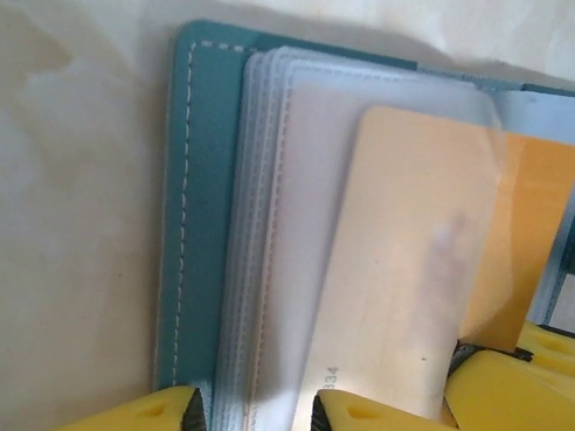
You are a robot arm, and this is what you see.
How far is the surface at (231,63) from where the picture was taken?
a) 4 cm
b) 2 cm
c) 15 cm
d) 8 cm
Answer: d)
Assess if the surface at (67,215) is at a larger distance from the camera than the surface at (336,387).
a) Yes
b) No
Answer: b)
The surface at (318,284) is how far from the camera?
a) 19 cm
b) 39 cm
c) 9 cm
Answer: c)
